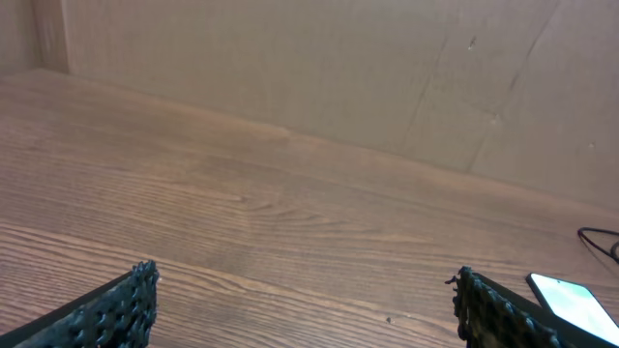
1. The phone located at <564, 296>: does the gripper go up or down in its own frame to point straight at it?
down
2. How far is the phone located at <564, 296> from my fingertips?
16 in
